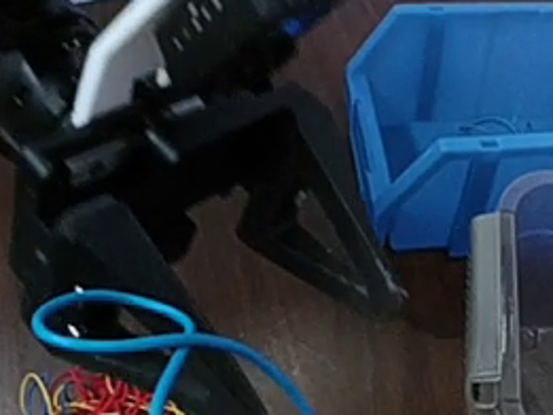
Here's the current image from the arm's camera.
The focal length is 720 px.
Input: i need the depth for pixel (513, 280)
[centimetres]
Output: 33.1
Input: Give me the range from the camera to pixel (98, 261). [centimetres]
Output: 19.1
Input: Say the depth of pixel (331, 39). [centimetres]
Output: 66.8
